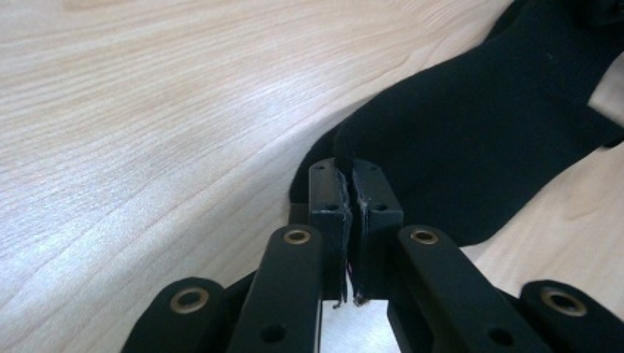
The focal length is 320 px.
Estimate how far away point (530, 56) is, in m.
0.204
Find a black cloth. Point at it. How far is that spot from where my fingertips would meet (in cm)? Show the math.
Where the fingertips would meet: pixel (339, 197), depth ≈ 11.4 cm
Black cloth: pixel (471, 133), depth ≈ 17.2 cm
Forward = object depth - fingertip depth = 17.2 - 11.4 = 5.8 cm
Right of the fingertips ≈ 7.6 cm
Down from the fingertips ≈ -3.1 cm
Distance = √(forward² + right² + down²) = √(5.8² + 7.6² + (-3.1)²) = 10.1 cm
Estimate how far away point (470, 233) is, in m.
0.151
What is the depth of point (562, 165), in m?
0.186
